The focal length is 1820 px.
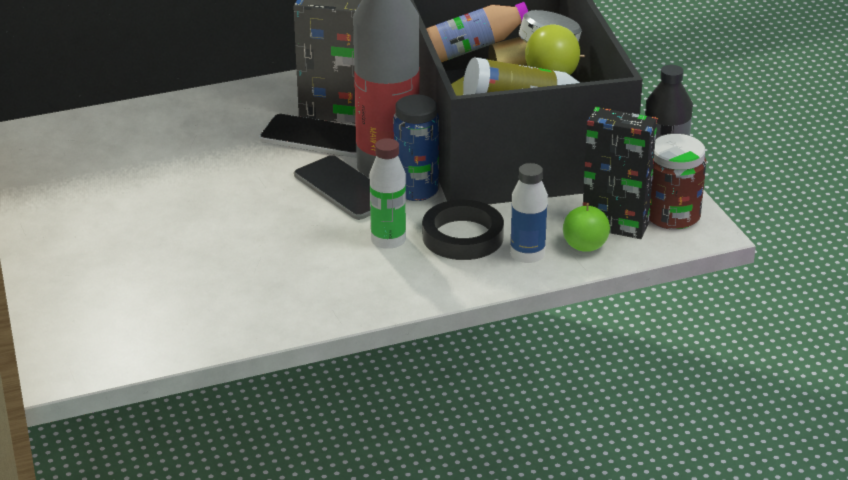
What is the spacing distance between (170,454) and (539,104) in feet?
3.47

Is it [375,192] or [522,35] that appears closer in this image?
[375,192]

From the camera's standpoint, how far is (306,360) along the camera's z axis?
2221mm

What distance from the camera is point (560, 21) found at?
2583 mm

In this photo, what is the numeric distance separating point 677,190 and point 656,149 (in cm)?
6.0

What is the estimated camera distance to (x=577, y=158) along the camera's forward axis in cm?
245.5

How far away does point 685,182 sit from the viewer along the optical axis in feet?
7.77

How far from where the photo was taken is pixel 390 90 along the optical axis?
2.43 metres

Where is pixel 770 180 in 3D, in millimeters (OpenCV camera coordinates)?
(726, -125, 3806)

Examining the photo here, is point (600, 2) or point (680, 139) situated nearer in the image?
point (680, 139)

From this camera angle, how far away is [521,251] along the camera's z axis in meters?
2.35

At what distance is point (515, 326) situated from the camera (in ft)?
11.11

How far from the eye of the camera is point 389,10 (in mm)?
2381

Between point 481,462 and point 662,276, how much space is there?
2.675 feet

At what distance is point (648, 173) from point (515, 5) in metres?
0.42

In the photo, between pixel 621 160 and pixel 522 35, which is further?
pixel 522 35

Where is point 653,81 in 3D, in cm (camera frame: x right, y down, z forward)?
(52.5, -36.3, 415.5)

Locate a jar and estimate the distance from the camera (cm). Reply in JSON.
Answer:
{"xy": [677, 181], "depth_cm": 236.7}
